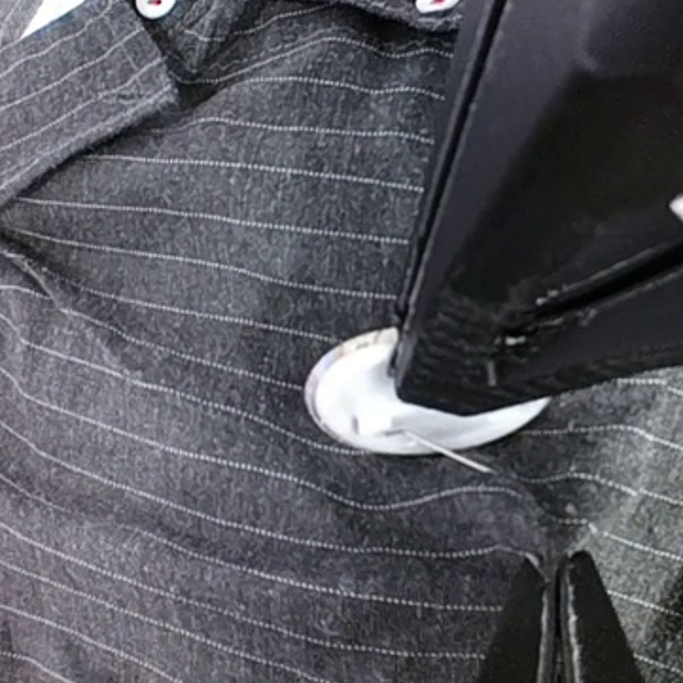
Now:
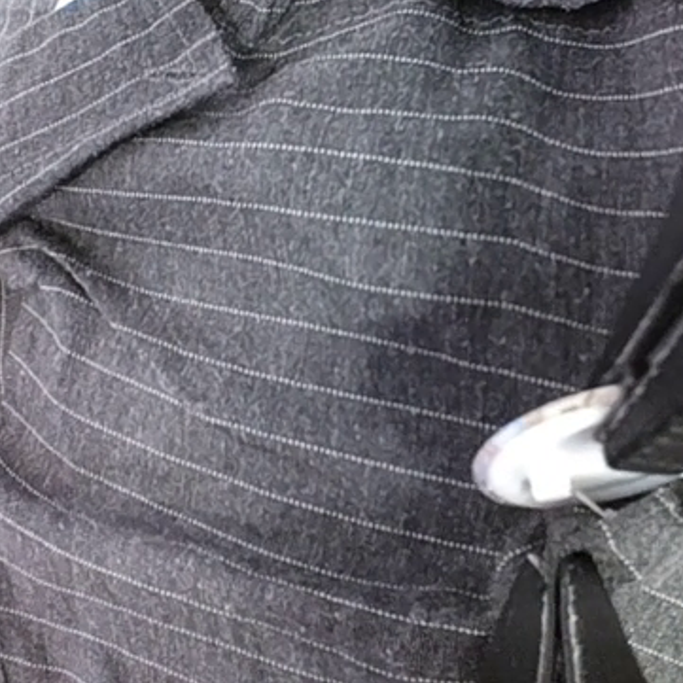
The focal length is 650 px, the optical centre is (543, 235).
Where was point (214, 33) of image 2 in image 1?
[160, 59]
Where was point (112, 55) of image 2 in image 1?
[70, 80]
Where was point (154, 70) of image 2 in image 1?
[106, 93]
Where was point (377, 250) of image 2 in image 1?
[304, 253]
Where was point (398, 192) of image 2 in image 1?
[321, 201]
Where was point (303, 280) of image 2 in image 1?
[242, 280]
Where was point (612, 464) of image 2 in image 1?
moved
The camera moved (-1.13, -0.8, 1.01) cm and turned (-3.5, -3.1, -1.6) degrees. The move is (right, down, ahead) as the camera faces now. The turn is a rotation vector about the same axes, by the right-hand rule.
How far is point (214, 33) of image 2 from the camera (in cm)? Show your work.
In image 1: (160, 59)
Lens distortion: too large to triangulate
Estimated depth ≈ 12.4 cm
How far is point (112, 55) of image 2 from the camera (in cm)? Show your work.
In image 1: (70, 80)
Lens distortion: too large to triangulate
Estimated depth ≈ 12.2 cm
